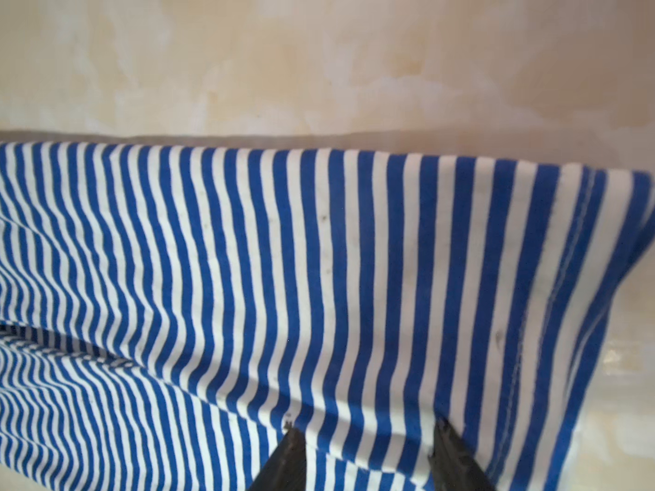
Left or right: which way must the jaws travel to line up with the striped cloth located at (x=321, y=264)? Tell me briefly.
=> The striped cloth located at (x=321, y=264)? left.
Looking at this wrist-camera photo, should the end effector go up or down to be pointed right at the striped cloth located at (x=321, y=264)? Tell me briefly.
=> Go up.
How far in front of the tool tip does the striped cloth located at (x=321, y=264) sit along the gripper's pointing direction, ignoring sideways offset, in mm? No need to be exact. Tell me briefly.
=> That'd be 34mm.
